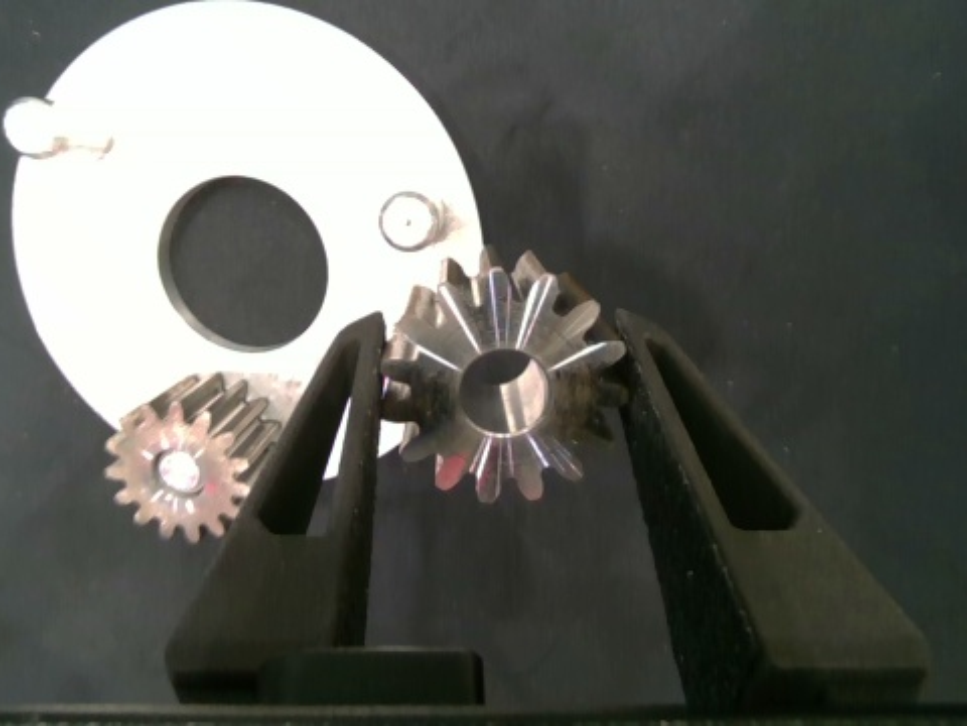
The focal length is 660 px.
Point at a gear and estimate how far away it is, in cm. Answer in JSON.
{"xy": [492, 364], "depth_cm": 11.3}
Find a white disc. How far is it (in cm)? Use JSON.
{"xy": [228, 89], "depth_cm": 17.2}
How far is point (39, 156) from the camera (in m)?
0.15
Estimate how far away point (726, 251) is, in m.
0.18
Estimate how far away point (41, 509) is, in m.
0.22
